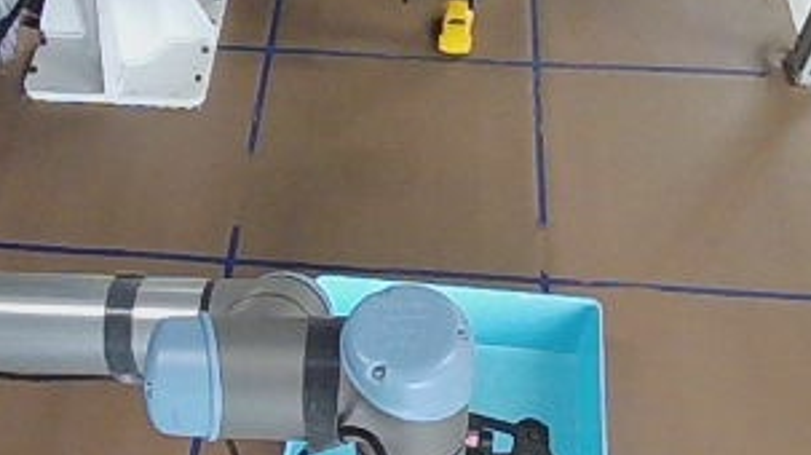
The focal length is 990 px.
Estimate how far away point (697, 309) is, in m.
1.216
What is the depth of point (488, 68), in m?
1.456
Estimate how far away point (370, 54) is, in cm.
147.4
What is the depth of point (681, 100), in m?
1.422
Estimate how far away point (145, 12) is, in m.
1.394
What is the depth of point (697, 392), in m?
1.149
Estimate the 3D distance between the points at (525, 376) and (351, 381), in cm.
62.3
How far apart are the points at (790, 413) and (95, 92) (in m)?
1.012
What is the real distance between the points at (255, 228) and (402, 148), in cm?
24.2
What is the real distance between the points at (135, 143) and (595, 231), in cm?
63.7
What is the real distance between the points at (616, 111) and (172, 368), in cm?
101.0
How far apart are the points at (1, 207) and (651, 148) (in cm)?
88.3
